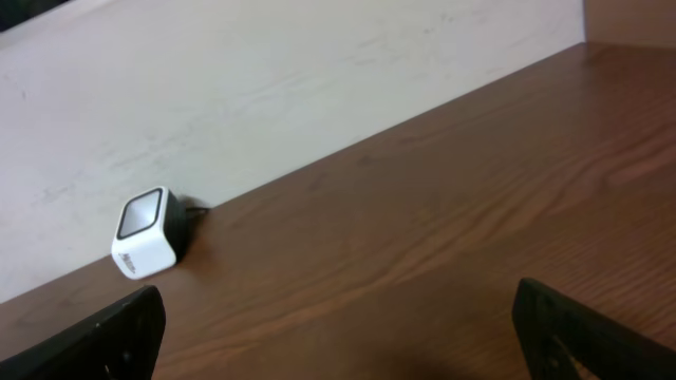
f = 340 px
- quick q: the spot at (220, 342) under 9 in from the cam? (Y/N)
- N.
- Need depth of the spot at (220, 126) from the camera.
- The spot at (220, 126) sits about 22.2 in away.
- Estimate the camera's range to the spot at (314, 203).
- Roughly 19.7 in from the viewpoint.
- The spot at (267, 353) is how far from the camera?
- Somewhere near 12.1 in.
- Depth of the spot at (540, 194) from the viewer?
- The depth is 13.4 in.
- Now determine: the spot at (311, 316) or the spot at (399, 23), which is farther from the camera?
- I think the spot at (399, 23).
